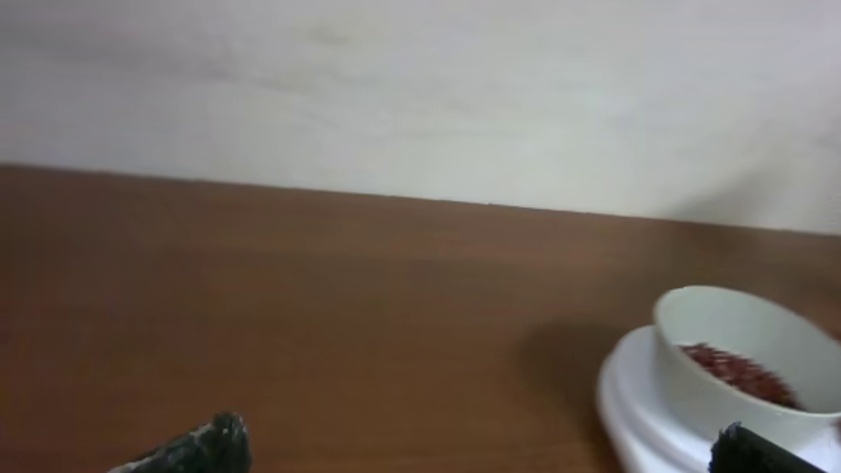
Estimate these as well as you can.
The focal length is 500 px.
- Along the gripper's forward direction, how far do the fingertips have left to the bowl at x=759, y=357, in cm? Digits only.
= 21.6
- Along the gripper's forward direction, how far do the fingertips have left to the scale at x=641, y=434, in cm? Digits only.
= 15.6
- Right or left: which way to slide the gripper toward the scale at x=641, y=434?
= right
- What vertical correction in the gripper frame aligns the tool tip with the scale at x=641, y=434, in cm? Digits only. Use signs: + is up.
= -14.6
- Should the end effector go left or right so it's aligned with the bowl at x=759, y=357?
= right
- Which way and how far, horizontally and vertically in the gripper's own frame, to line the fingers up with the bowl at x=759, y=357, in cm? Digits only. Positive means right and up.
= 19.1, -13.3
